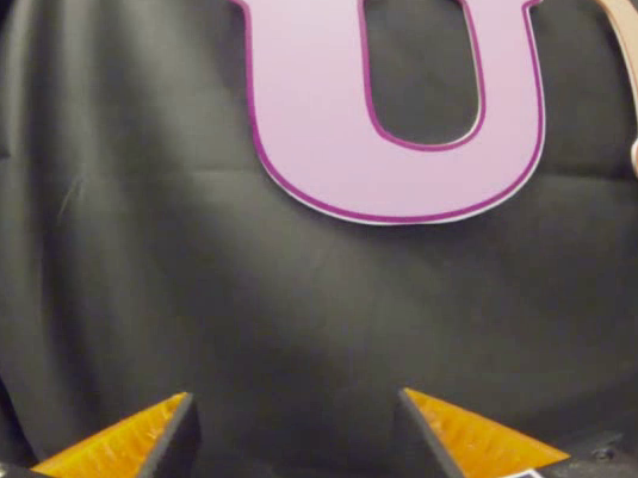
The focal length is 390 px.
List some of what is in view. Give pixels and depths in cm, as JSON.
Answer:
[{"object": "black cloth wall", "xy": [243, 278], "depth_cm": 29.4}]

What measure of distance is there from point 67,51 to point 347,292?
35.2 centimetres

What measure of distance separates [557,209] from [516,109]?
0.106m

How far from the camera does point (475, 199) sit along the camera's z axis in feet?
0.972

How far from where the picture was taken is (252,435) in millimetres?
304

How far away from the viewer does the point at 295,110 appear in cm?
28.1

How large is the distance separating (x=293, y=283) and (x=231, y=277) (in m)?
0.048

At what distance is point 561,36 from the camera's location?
28.7cm

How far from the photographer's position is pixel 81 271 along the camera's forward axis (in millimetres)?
284

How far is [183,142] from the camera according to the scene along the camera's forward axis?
0.281 m

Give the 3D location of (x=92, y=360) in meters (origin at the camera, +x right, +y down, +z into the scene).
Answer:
(-0.201, 0.125, 0.291)

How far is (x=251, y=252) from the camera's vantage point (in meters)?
0.291

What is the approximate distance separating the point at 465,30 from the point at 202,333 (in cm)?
37.6

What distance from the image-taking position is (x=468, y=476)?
82 mm

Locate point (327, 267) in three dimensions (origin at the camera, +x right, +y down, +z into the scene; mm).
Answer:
(6, 25, 296)
